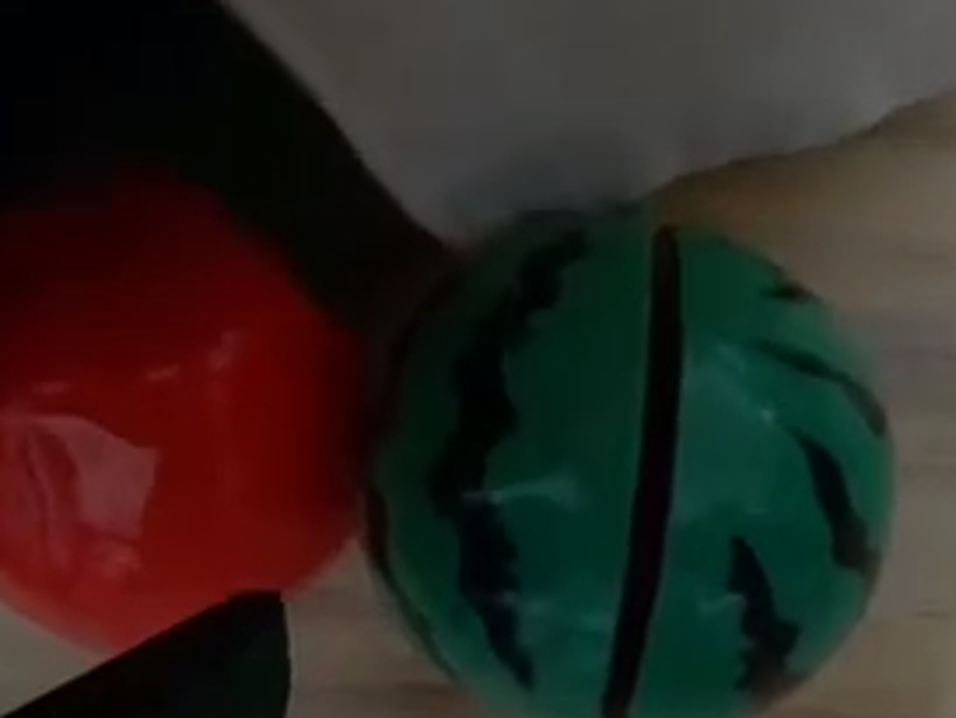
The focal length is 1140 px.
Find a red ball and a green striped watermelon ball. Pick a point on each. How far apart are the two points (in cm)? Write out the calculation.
Red ball: at (124, 394), depth ≈ 11.4 cm
Green striped watermelon ball: at (625, 478), depth ≈ 10.5 cm
Offset across the image ≈ 5.1 cm
Depth offset = 11.4 − 10.5 = 0.9 cm
Straight-line distance = √(offset across the image² + depth offset²) = √(5.1² + 0.9²) = 5.2 cm
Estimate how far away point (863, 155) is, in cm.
15.9
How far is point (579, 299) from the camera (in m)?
0.110
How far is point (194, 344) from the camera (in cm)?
11.7
